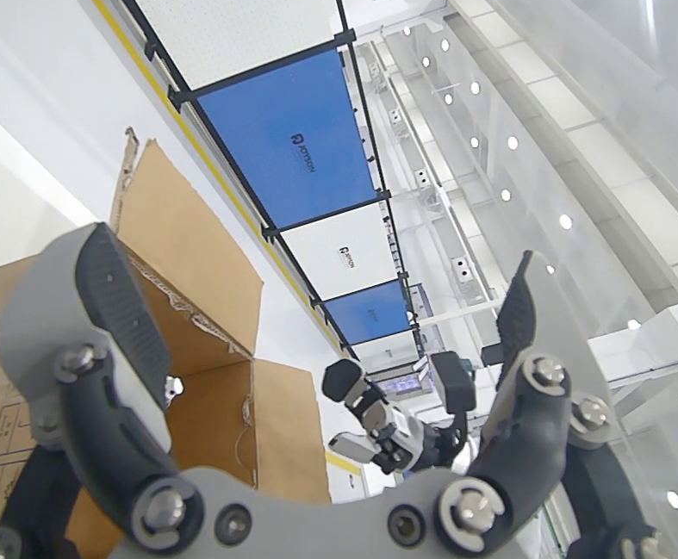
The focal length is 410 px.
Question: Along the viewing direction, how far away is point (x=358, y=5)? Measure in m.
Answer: 5.92 m

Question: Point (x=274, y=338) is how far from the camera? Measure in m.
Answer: 3.12 m

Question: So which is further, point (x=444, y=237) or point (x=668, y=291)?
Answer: point (x=444, y=237)

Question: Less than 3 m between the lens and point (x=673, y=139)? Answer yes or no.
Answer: no

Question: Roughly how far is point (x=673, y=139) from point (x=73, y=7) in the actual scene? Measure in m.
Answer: 5.35 m

